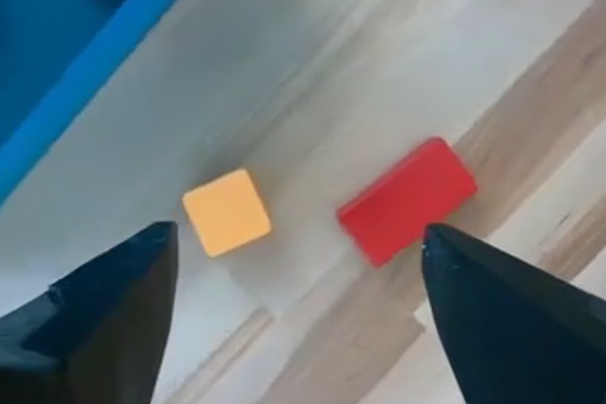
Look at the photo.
If the camera image were flipped horizontally, on which side of the orange cube at (225, 212) would the red bar appear, left or right?
a) left b) right
a
If you numbered the orange cube at (225, 212) and the red bar from right to left, which would get number 1: the red bar or the orange cube at (225, 212)?
a) the orange cube b) the red bar
b
